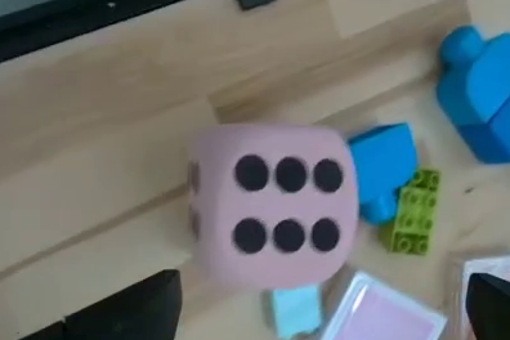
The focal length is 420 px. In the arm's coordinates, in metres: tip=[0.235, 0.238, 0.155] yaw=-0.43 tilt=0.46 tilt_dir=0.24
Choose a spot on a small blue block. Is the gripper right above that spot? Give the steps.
Small blue block: pixel (296, 303)
Going straight down, the gripper lands at: (240, 242)
Error right in the picture ~ 0.056 m
Error up in the picture ~ -0.052 m
Picture right, in the arm's axes = (cos(yaw), sin(yaw)) = (cos(-0.43), sin(-0.43)) = (0.909, -0.417)
Picture up, in the arm's axes = (-sin(yaw), cos(yaw)) = (0.417, 0.909)
Move = error right * picture right + error up * picture up = 0.056 * (0.909, -0.417) + (-0.052) * (0.417, 0.909) = (0.029, -0.071) m
Goal = tip + move = (0.235, 0.238) + (0.029, -0.071) = (0.264, 0.167) m
Length of the move = sqrt(0.029**2 + (-0.071)**2) = 0.077 m
Lined up (within 0.02 m)? 0.077 >= 0.02, so no
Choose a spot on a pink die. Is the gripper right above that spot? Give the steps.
Pink die: pixel (274, 204)
Going straight down, the gripper lands at: (240, 242)
Error right in the picture ~ 0.016 m
Error up in the picture ~ 0.017 m
Picture right, in the arm's axes = (cos(yaw), sin(yaw)) = (cos(-0.43), sin(-0.43)) = (0.909, -0.417)
Picture up, in the arm's axes = (-sin(yaw), cos(yaw)) = (0.417, 0.909)
Move = error right * picture right + error up * picture up = 0.016 * (0.909, -0.417) + 0.017 * (0.417, 0.909) = (0.022, 0.009) m
Goal = tip + move = (0.235, 0.238) + (0.022, 0.009) = (0.257, 0.247) m
Length of the move = sqrt(0.022**2 + 0.009**2) = 0.024 m
Lined up (within 0.02 m)? 0.024 >= 0.02, so no
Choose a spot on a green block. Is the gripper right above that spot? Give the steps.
Green block: pixel (406, 233)
Going straight down, the gripper lands at: (240, 242)
Error right in the picture ~ 0.138 m
Error up in the picture ~ -0.008 m (measured parallel to the ground, though from here the point appears above the landing spot)
Picture right, in the arm's axes = (cos(yaw), sin(yaw)) = (cos(-0.43), sin(-0.43)) = (0.909, -0.417)
Picture up, in the arm's axes = (-sin(yaw), cos(yaw)) = (0.417, 0.909)
Move = error right * picture right + error up * picture up = 0.138 * (0.909, -0.417) + (-0.008) * (0.417, 0.909) = (0.122, -0.065) m
Goal = tip + move = (0.235, 0.238) + (0.122, -0.065) = (0.357, 0.173) m
Length of the move = sqrt(0.122**2 + (-0.065)**2) = 0.138 m
Lined up (within 0.02 m)? 0.138 >= 0.02, so no
